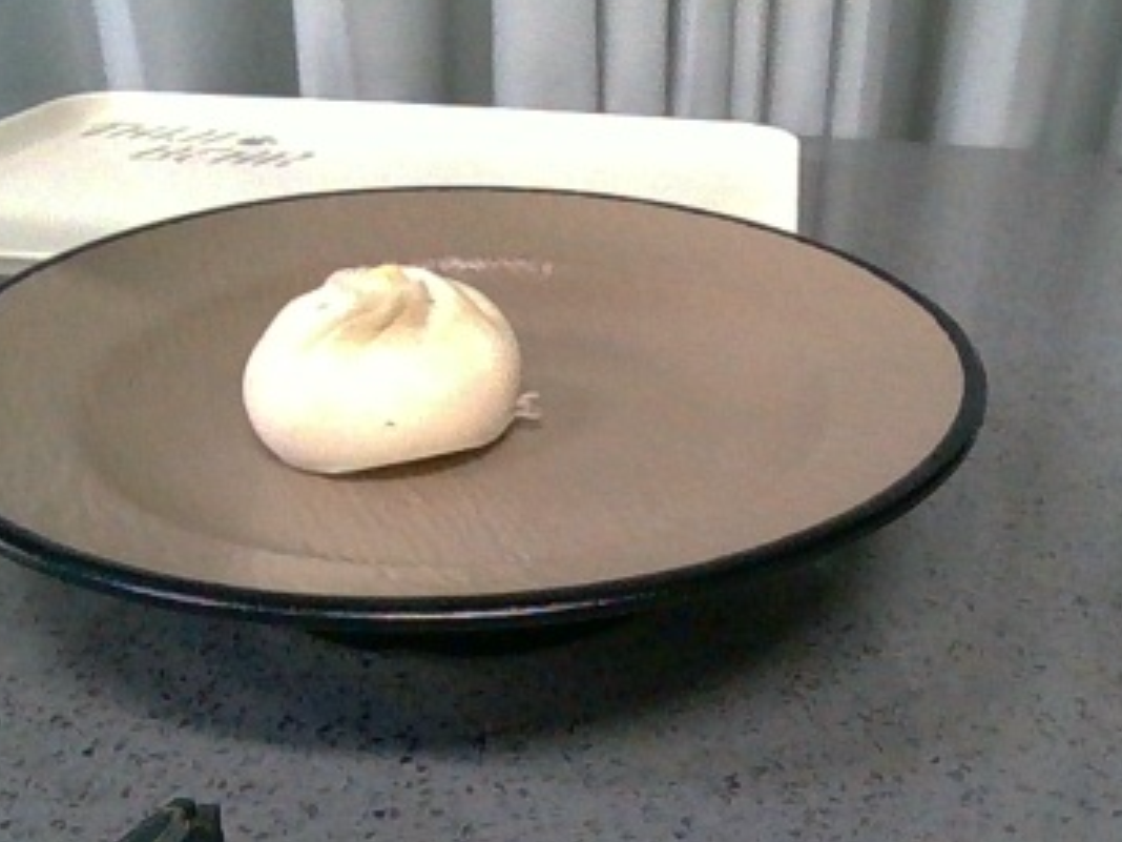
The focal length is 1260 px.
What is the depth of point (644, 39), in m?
0.67
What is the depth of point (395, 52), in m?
0.69
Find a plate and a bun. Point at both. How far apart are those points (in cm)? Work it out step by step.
Plate: pixel (921, 417), depth: about 24.5 cm
Bun: pixel (379, 367), depth: about 25.1 cm
Gap in the image plane: about 10.7 cm
Depth gap = 25.1 - 24.5 = 0.6 cm
Total distance = sqrt(gap in the image plane^2 + depth gap^2) = sqrt(10.7^2 + 0.6^2) = 10.7 cm
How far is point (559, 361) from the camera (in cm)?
32.2
